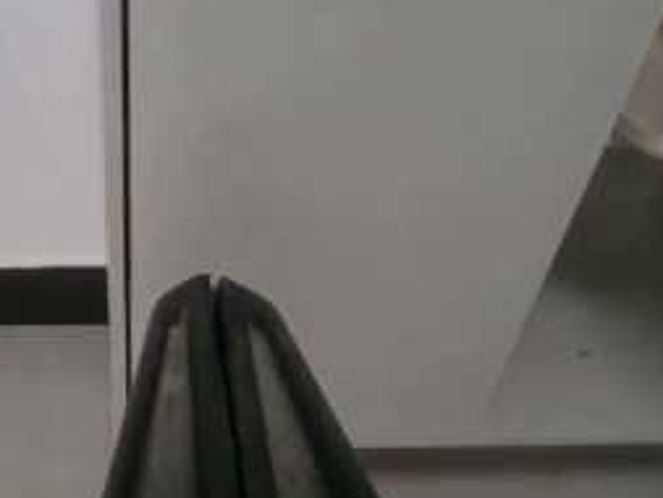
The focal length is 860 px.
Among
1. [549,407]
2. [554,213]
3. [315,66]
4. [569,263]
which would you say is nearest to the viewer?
[315,66]

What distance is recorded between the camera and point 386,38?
1.328ft

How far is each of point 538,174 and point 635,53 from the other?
0.069 metres

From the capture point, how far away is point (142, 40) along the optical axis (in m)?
0.373

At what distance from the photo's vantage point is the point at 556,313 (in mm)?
738

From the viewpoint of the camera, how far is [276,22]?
38.6 cm

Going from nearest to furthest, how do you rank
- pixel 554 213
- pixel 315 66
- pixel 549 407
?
pixel 315 66, pixel 554 213, pixel 549 407

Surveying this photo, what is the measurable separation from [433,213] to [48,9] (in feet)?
1.149

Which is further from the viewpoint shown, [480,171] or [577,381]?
[577,381]

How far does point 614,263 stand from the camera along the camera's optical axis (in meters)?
0.793

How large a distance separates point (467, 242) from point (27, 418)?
1.437ft

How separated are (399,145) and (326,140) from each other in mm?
37

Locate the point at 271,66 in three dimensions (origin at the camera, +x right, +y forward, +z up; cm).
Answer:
(-2.9, 39.8, 8.1)

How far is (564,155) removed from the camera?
47.2cm

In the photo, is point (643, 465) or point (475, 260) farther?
point (643, 465)

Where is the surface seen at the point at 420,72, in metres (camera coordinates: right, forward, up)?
(0.037, 0.420, 0.079)

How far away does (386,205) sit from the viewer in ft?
1.529

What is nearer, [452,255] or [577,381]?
[452,255]

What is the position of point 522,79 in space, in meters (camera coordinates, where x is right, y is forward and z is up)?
(0.084, 0.436, 0.077)

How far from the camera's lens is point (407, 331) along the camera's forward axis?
53.1cm

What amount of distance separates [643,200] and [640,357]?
0.607 ft

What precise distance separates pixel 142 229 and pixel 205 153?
2.09 inches

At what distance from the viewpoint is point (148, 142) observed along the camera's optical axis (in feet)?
1.328
